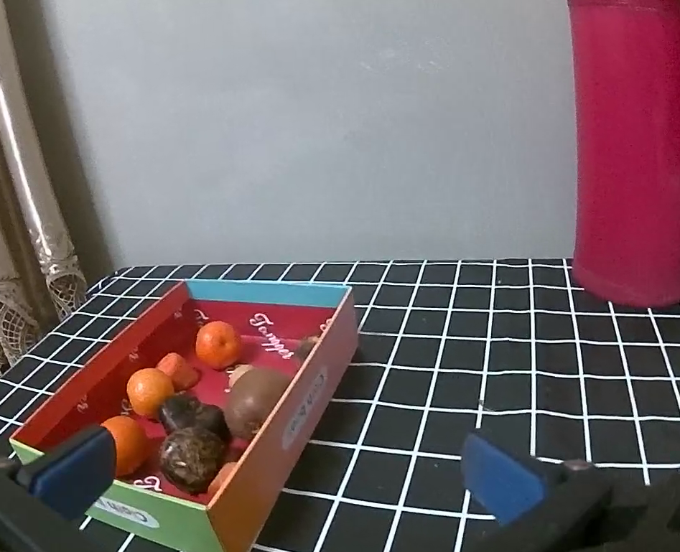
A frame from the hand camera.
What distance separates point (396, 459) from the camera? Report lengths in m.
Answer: 0.333 m.
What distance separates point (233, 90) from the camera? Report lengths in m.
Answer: 0.604 m.
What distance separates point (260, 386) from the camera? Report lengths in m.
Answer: 0.349 m.
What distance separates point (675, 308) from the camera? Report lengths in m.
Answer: 0.435 m.
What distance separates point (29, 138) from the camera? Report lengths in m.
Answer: 0.631 m.
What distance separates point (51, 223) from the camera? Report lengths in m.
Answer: 0.679 m.
